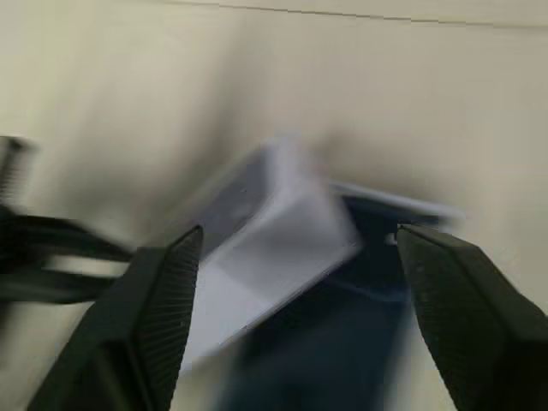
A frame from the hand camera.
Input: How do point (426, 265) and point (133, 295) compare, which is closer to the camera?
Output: Point (133, 295).
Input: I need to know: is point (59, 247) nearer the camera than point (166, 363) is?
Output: No.
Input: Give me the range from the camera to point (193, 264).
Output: 9.1 centimetres.
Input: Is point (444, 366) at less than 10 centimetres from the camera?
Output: Yes.
